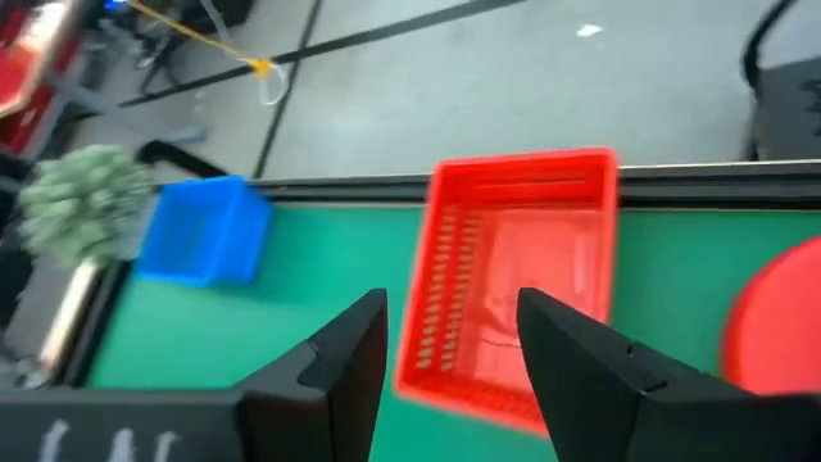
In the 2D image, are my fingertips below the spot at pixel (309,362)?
No.
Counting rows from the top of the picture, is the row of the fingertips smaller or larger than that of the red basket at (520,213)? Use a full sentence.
The row number is larger for the fingertips.
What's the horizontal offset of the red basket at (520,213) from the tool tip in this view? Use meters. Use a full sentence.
The left-right offset of the red basket at (520,213) with respect to the end effector is 0.066 meters to the right.
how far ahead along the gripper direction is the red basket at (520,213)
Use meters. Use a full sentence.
Along where the gripper points, the separation between its tips and the red basket at (520,213) is 0.189 meters.
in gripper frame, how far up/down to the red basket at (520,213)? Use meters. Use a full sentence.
The TCP, moving up or down in the gripper's own frame to center on the red basket at (520,213), needs to go 0.035 meters down.
